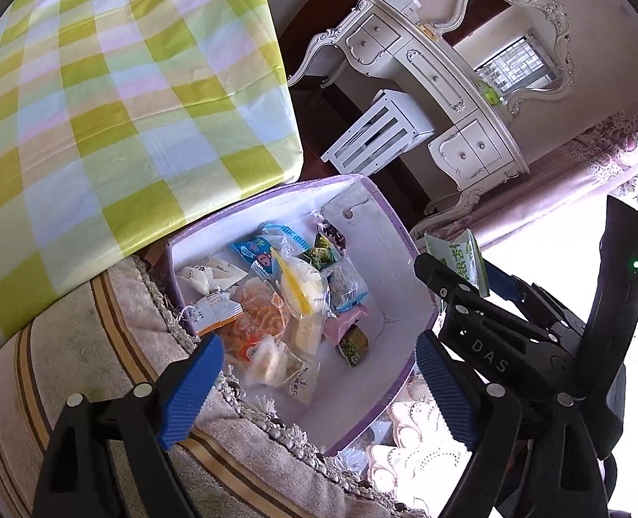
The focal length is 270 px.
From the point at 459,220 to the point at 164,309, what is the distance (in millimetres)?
1271

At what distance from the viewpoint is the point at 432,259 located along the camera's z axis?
166mm

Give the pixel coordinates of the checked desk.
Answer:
(101, 104)

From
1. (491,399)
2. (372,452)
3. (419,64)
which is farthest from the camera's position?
(419,64)

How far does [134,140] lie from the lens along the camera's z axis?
0.170m

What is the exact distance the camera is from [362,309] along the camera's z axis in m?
0.433

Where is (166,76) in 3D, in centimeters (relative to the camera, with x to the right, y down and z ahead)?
(-16.5, -19.8, 20.6)

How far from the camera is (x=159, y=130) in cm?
18.8

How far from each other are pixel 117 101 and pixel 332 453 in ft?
1.269

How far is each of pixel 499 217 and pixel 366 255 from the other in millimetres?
851

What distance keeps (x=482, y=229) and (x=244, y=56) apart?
1.111 m

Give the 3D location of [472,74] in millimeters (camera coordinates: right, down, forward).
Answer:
(822, -996, 1020)

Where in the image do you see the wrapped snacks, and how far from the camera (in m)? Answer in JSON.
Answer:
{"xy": [280, 307], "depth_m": 0.296}

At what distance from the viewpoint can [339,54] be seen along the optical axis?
4.496 ft

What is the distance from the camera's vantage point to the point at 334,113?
1607mm

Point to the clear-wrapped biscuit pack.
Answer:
[276, 366]

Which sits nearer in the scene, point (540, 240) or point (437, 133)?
point (540, 240)

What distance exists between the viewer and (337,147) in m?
1.209

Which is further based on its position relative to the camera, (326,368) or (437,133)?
(437,133)

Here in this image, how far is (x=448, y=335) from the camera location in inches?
4.54
